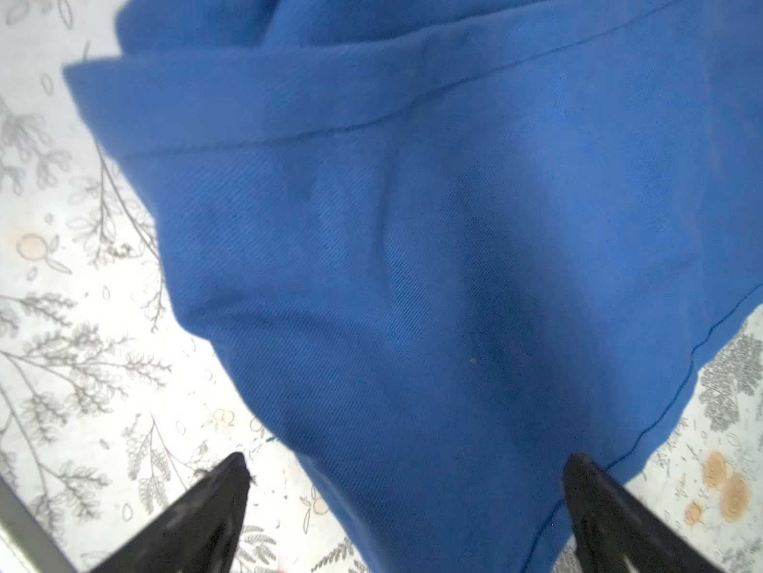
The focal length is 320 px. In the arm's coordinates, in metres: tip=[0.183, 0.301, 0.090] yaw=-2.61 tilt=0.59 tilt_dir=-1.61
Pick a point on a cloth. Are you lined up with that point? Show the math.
Cloth: at (460, 198)
Spot straight below the gripper: (357, 395)
Gap right in the image ≈ 0.040 m
Gap up in the image ≈ 0.090 m
Image right, in the arm's axes = (cos(yaw), sin(yaw)) = (cos(-2.61), sin(-2.61)) = (-0.862, -0.507)
Image up, in the arm's axes = (-sin(yaw), cos(yaw)) = (0.507, -0.862)
Move = gap right · image right + gap up · image up = 0.040 · (-0.862, -0.507) + 0.090 · (0.507, -0.862) = (0.011, -0.098) m
Goal = tip + move = (0.183, 0.301) + (0.011, -0.098) = (0.194, 0.203) m
Length of the move = √(0.011² + (-0.098)²) = 0.099 m
Lined up (within 0.02 m)? 0.099 ≥ 0.02, so no
